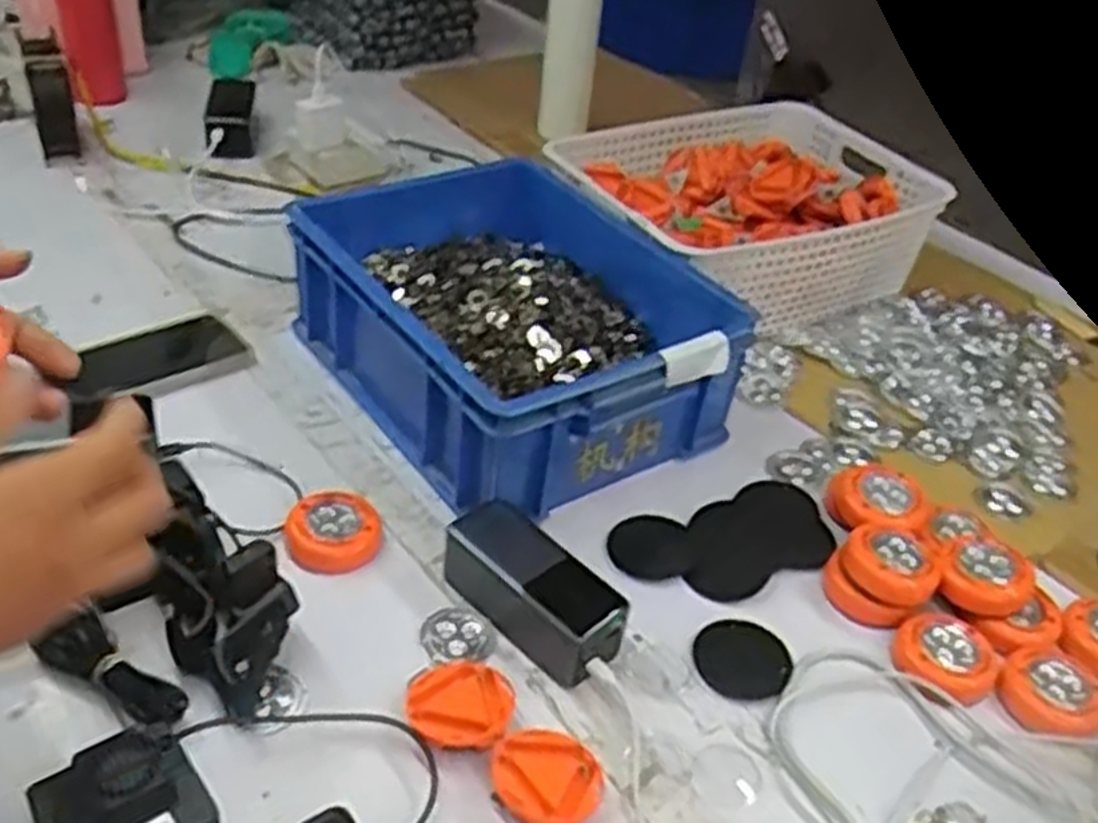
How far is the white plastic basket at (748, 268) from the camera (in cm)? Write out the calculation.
Endpoints: (616, 127), (898, 292)
Physical size ≈ 35.2 cm
Size in the image = √((898 - 616)² + (292 - 127)²) = 327 px
Focal length ≈ 1030 px
Depth = focal length × physical size / size in the image = 1030 × 35.2 / 327 = 110.9 cm
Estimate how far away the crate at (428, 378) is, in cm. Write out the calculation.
Endpoints: (293, 326), (756, 326)
Physical size ≈ 40.1 cm
Size in the image = 756 - 293 = 463 px
Depth = focal length × physical size / size in the image = 1030 × 40.1 / 463 = 89.2 cm
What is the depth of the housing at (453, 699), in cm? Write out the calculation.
Endpoints: (404, 705), (516, 705)
Physical size ≈ 6.8 cm
Size in the image = 516 - 404 = 112 px
Depth = focal length × physical size / size in the image = 1030 × 6.8 / 112 = 62.5 cm
